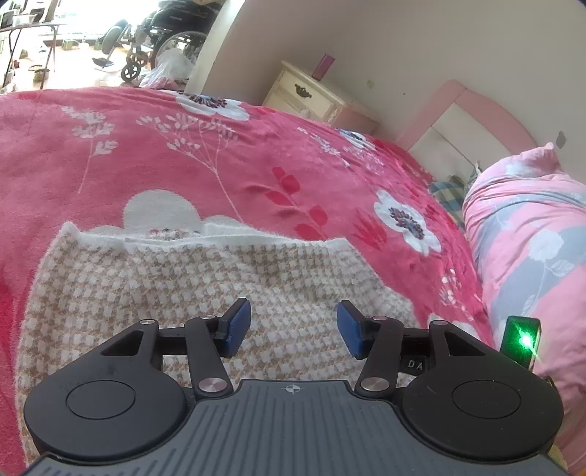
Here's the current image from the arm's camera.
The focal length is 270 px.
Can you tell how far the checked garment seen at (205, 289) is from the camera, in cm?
It's 23.3 centimetres away.
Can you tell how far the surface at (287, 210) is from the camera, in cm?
It's 45.9 centimetres away.
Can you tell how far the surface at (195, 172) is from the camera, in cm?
It's 40.6 centimetres away.
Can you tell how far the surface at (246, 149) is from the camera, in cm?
It's 52.8 centimetres away.
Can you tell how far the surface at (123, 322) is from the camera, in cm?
It's 18.1 centimetres away.
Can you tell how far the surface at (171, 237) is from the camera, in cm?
It's 27.3 centimetres away.
